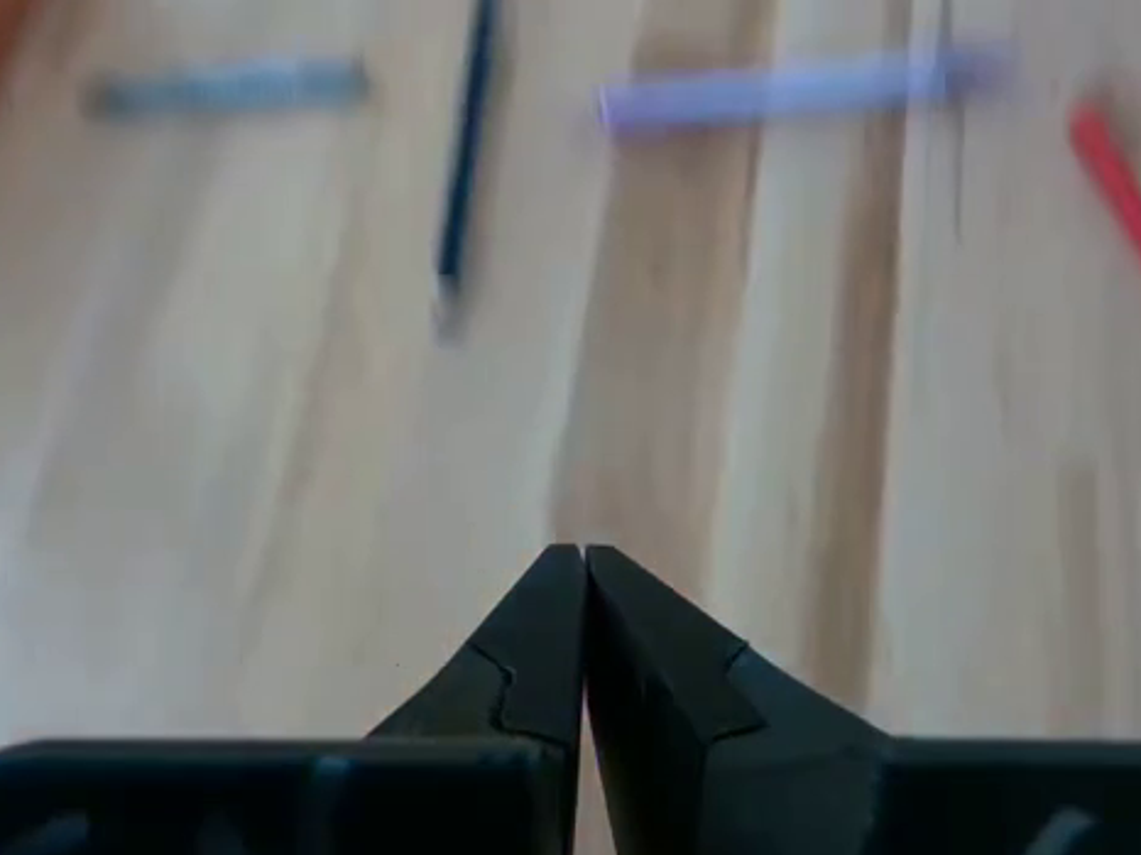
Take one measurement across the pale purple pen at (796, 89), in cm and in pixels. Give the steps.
Real size: about 13.4 cm
Endpoints: (600, 110), (1007, 68)
Size in the image = sqrt((1007 - 600)^2 + (110 - 68)^2) = 409 px
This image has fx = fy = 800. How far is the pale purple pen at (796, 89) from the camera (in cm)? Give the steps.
Depth = focal length * real size / size in the image = 800 * 13.4 / 409 = 26.2 cm
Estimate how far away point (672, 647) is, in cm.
7.3
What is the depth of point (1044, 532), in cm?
20.8
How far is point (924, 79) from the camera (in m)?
0.252
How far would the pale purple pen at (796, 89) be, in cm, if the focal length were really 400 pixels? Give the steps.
Depth = focal length * real size / size in the image = 400 * 13.4 / 409 = 13.1 cm
